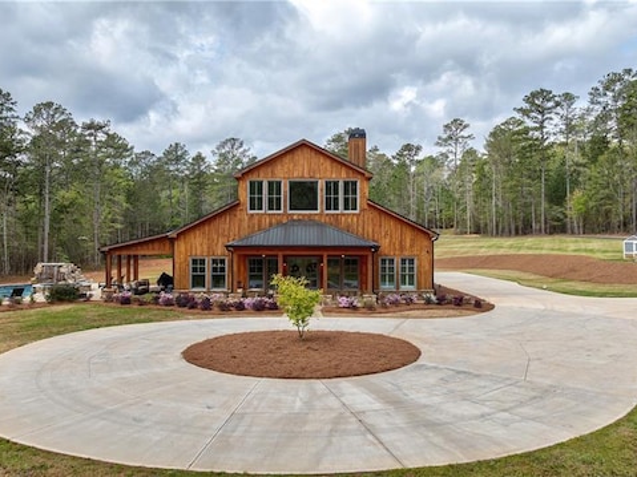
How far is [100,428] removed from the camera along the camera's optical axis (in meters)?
6.44

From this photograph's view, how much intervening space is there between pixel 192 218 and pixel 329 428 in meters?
69.7

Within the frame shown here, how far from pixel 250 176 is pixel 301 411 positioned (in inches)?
668

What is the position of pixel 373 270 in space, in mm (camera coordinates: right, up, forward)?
(2597, -1525, 22500)

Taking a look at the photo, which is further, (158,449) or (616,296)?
(616,296)

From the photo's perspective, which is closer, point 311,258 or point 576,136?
point 311,258

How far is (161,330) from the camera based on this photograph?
47.6 ft

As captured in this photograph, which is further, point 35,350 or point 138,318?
point 138,318

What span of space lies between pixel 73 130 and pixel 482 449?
53.0m

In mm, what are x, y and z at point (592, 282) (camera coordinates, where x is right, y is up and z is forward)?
(17155, -2748, 29772)

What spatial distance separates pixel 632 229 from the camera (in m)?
63.0

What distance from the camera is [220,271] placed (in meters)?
22.5

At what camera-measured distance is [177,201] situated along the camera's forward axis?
78810 mm

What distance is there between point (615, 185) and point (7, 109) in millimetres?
68141

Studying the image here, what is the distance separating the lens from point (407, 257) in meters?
22.8

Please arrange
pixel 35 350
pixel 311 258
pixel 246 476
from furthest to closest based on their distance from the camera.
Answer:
pixel 311 258 → pixel 35 350 → pixel 246 476

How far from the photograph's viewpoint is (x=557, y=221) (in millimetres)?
73197

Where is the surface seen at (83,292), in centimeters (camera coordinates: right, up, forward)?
(-1117, -258, 2200)

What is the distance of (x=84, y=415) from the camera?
22.9 ft

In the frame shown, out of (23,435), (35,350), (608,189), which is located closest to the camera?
(23,435)

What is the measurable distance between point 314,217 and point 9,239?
3450 cm

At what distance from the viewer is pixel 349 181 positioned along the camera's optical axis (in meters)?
23.0

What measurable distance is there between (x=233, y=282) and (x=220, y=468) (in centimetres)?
1711
